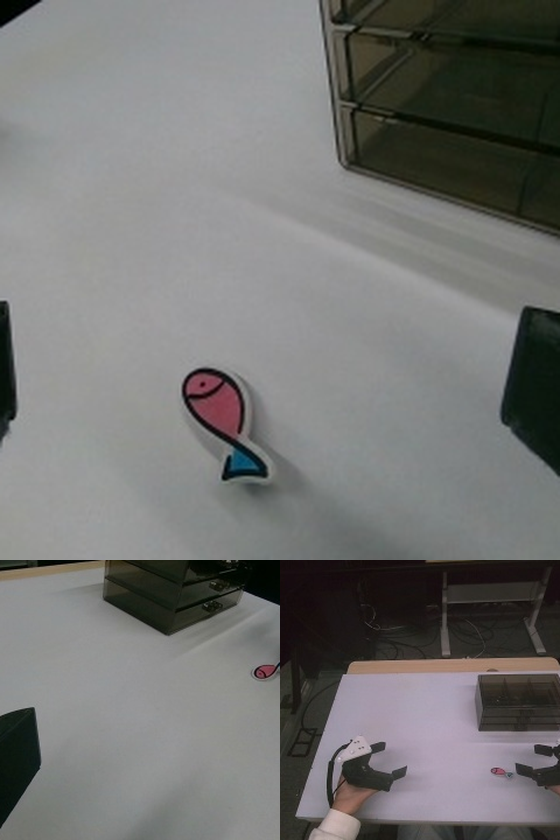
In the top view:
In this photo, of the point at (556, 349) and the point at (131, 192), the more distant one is the point at (131, 192).
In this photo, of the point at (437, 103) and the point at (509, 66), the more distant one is the point at (437, 103).
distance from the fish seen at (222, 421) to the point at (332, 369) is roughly 1.7 inches
